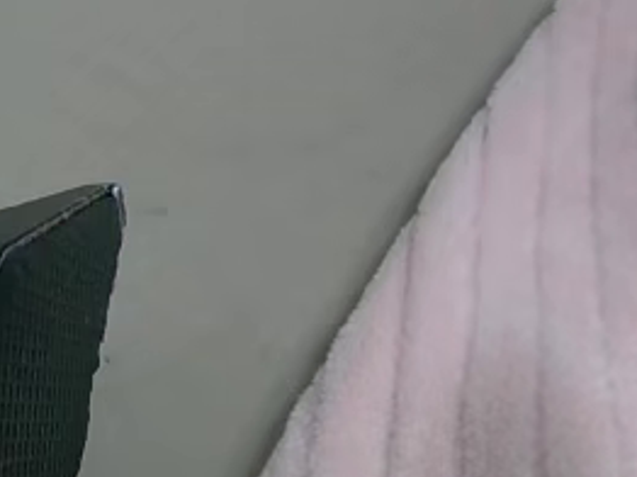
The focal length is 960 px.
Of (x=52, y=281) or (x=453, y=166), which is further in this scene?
(x=453, y=166)

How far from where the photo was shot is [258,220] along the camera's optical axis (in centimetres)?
21.4

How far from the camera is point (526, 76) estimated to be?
0.748ft

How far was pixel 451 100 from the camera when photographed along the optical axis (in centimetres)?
23.7

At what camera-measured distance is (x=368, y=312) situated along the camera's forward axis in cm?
17.9

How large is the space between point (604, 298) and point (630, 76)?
68 mm

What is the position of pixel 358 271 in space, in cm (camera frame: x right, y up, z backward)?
(0.8, -0.7, -20.1)

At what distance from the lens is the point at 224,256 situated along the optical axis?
20.8 cm

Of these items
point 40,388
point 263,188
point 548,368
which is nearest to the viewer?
point 40,388

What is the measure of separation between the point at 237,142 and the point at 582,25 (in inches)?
3.69

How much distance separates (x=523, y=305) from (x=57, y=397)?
11.5 cm

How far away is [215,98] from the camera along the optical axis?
0.805 ft

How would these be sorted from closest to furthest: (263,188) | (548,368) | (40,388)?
(40,388) < (548,368) < (263,188)

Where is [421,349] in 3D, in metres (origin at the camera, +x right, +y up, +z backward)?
(0.019, -0.020, -0.177)

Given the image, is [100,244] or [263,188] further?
[263,188]

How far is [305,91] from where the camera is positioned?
9.64 inches

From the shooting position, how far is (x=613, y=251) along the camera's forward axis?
191 millimetres

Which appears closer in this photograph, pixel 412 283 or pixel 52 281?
pixel 52 281

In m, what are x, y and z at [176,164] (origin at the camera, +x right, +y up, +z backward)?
(-0.034, 0.018, -0.229)

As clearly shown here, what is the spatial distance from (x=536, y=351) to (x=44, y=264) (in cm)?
11.2

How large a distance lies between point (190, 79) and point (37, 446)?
18.1 cm

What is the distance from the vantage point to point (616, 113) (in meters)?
0.216

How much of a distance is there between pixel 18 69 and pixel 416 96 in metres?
0.110
